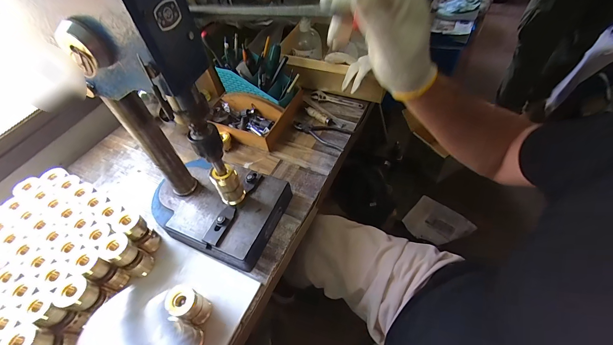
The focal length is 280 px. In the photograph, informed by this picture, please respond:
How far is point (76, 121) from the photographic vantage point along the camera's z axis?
0.665 m

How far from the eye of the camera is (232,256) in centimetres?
46.0

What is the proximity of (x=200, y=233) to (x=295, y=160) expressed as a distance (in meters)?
0.264

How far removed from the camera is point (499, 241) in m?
1.178

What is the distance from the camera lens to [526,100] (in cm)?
148.4

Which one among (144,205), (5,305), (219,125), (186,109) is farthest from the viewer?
(219,125)

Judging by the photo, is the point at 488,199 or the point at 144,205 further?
the point at 488,199

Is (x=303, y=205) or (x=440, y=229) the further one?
(x=440, y=229)

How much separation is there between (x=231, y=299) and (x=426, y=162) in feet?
3.838

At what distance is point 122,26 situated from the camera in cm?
23.3

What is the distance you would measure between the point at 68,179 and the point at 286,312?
81.8 centimetres

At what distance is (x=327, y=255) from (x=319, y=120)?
331 mm

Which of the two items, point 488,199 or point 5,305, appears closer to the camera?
point 5,305

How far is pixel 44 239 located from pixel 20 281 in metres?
0.067

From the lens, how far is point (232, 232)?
483mm

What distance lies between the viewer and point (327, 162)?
631 mm

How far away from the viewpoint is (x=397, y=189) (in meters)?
1.378

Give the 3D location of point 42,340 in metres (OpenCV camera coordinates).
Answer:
(-0.361, 0.230, 0.377)

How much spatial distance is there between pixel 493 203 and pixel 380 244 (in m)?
0.918

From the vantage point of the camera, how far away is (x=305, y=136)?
2.236 ft

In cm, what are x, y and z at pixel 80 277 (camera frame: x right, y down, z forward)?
(-33.3, 15.5, 40.6)

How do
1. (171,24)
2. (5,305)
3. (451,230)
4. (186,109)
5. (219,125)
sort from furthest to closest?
1. (451,230)
2. (219,125)
3. (5,305)
4. (186,109)
5. (171,24)

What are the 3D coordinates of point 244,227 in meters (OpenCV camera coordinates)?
(-0.110, 0.097, 0.490)
